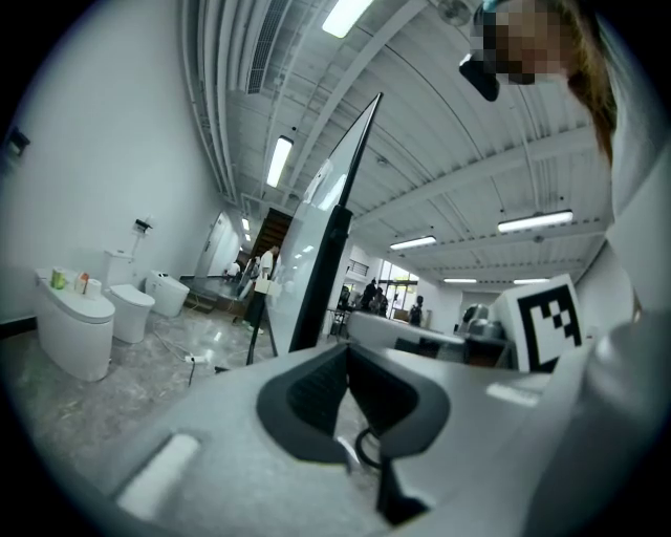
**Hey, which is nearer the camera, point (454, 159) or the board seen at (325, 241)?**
The board seen at (325, 241)

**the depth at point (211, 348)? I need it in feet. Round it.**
About 4 feet

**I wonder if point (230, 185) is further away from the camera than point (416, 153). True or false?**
True

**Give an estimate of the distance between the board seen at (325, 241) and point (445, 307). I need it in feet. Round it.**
About 20 feet

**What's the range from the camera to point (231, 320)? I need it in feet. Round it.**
About 8 feet

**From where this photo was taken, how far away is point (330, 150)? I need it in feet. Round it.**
About 6 feet

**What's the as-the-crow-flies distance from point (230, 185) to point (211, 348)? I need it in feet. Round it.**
About 10 feet

